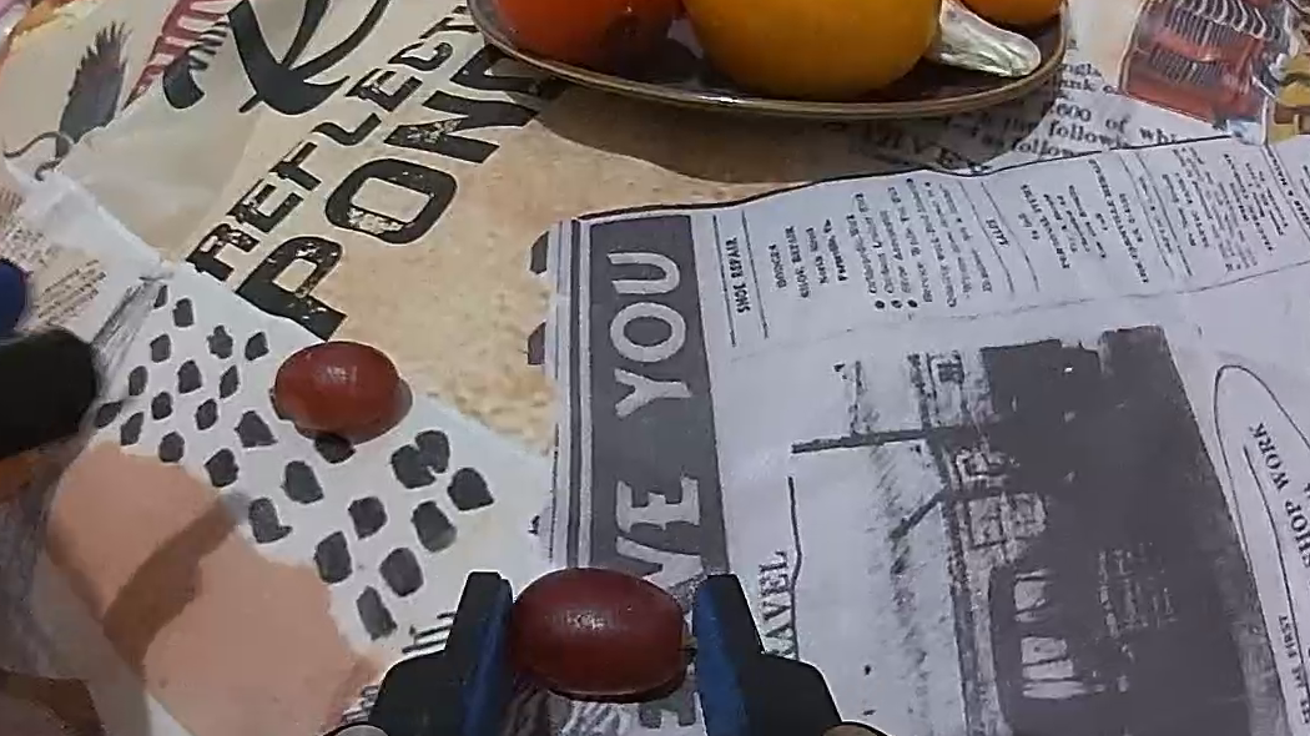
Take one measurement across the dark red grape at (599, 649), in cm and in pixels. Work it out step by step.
Actual size ≈ 2.1 cm
Endpoints: (596, 701), (605, 569)
Size in pixels = √((605 − 596)² + (701 − 569)²) = 132 px
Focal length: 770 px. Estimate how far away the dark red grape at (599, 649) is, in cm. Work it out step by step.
Distance = focal length × actual size / size in pixels = 770 × 2.1 / 132 = 12.2 cm
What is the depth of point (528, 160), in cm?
20.0
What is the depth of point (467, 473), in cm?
15.0
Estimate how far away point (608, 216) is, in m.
0.18
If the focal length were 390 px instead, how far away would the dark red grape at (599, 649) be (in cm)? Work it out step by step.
Distance = focal length × actual size / size in pixels = 390 × 2.1 / 132 = 6.2 cm
